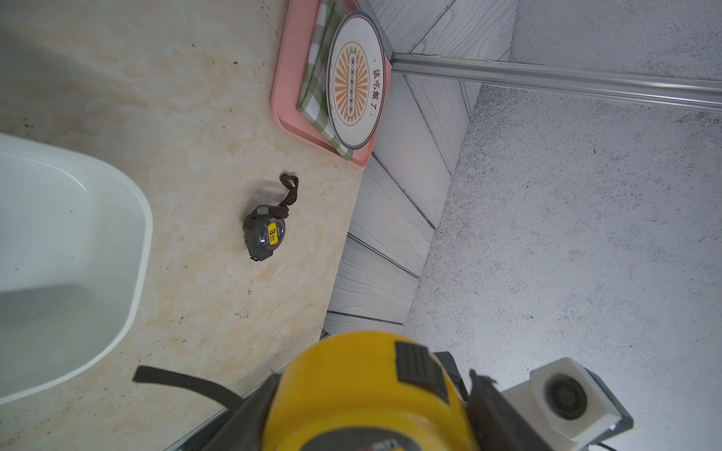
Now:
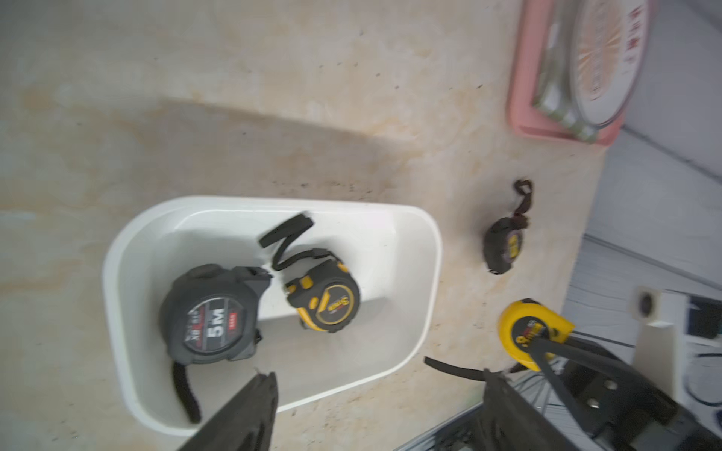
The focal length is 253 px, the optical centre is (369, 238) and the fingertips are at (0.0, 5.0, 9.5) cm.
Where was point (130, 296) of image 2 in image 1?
out of view
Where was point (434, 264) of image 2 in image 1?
[142, 243]
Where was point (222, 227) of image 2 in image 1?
out of view
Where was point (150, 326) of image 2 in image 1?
out of view
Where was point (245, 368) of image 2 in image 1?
out of view
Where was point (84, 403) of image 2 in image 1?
out of view
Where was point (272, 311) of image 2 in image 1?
out of view
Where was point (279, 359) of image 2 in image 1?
out of view
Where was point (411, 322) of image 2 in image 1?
[110, 318]
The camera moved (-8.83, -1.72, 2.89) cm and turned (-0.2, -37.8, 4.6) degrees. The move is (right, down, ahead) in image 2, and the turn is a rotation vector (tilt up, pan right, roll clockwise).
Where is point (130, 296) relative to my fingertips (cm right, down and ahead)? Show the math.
In image 1: out of view, so can't triangulate
Depth ~ 15.2 cm
Right of the camera ~ -14.5 cm
Down from the camera ~ 3.2 cm
From the fingertips = (right, down, depth) - fingertips = (-14.5, 3.2, 15.2) - (0.0, 5.0, 9.5) = (-14.5, -1.8, 5.7) cm
Between the fingers? no
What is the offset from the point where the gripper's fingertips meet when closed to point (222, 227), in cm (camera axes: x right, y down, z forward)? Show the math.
In image 1: out of view, so can't triangulate
Depth ~ 21.1 cm
Right of the camera = (x - centre x) * depth / focal length = (222 - 369) * 21.1 / 253 = -12.3 cm
Down from the camera = (y - centre y) * depth / focal length = (227 - 238) * 21.1 / 253 = -0.9 cm
From the fingertips = (right, down, depth) - fingertips = (-12.3, -0.9, 21.1) - (0.0, 5.0, 9.5) = (-12.3, -5.9, 11.6) cm
Between the fingers? no
